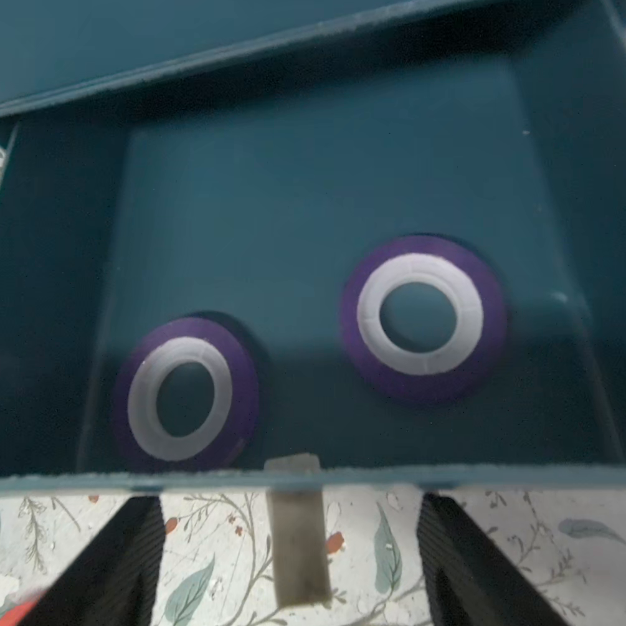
Is the bottom drawer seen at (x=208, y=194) leftward or rightward of the gripper?
Answer:
Left
Report the distance the bottom drawer lies ahead of the fingertips along the gripper's heading.
Answer:
0.113 m
vertical gripper-frame offset to the bottom drawer?
Answer:
Up: 0.040 m
